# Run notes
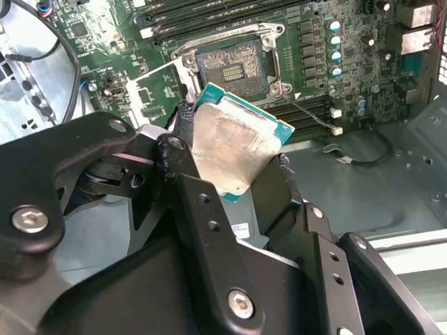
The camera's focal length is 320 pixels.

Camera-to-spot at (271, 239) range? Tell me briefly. I'd estimate 125 millimetres.
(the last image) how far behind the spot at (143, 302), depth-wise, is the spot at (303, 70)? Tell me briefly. 237 millimetres behind.
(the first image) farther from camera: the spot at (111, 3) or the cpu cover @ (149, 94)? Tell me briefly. The cpu cover @ (149, 94) is deeper.
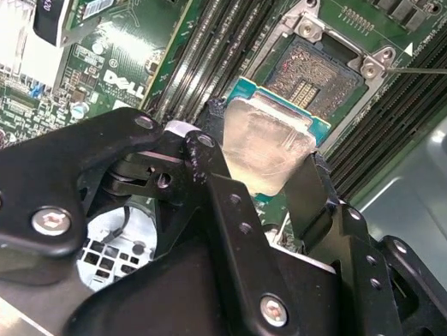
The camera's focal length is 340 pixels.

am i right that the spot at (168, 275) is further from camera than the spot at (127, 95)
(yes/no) No.
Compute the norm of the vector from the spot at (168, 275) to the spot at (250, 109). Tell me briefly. Around 85 millimetres.
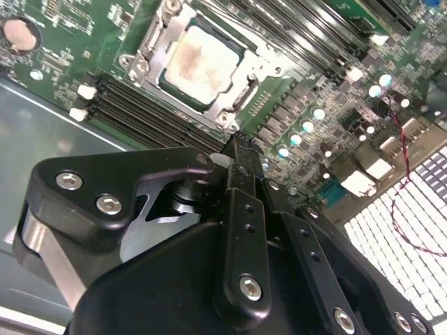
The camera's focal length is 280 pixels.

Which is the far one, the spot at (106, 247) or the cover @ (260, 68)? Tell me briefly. The cover @ (260, 68).
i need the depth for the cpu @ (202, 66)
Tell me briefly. Maybe 191 millimetres.
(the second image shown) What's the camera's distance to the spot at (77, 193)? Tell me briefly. Depth: 72 millimetres.
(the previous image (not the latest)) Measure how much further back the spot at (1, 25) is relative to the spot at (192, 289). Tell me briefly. Approximately 121 millimetres.
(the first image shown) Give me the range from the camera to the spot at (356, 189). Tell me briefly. Roughly 279 millimetres from the viewpoint.
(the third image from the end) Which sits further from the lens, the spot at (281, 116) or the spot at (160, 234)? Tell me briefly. Looks like the spot at (281, 116).
